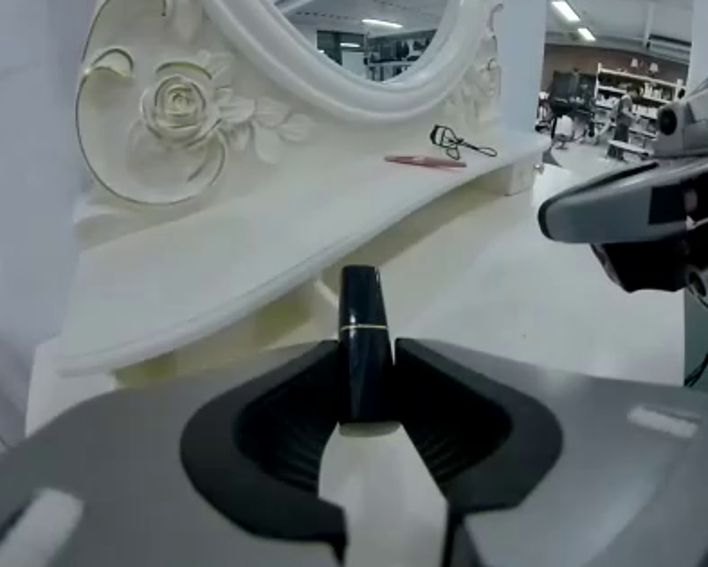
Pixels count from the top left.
- What's the distance to the dark tube at (361, 342) from the camera position (mm)?
- 115 mm.
- Estimate the real-world distance between the spot at (355, 175) and the dark tube at (361, 342). (Unit: mm)
- 221 mm.
- Next: the spot at (188, 0) or the spot at (316, 18), which is closer to the camera?
- The spot at (188, 0).
- What's the length of the vector from the spot at (316, 18) to the spot at (447, 8) (mm)?
- 5471 mm.
- how far is the spot at (188, 0) from the spot at (463, 314) in real life
(Unit: mm)
- 350 mm.
- Camera-to-spot at (447, 8) range (mm)?
- 292 mm.
- Work out how far the spot at (355, 175) is from the camera's viewpoint. (Unit: mm)
- 283 mm.
- Can you tell how far the spot at (249, 254) is from the camera (mm)?
- 179 mm.
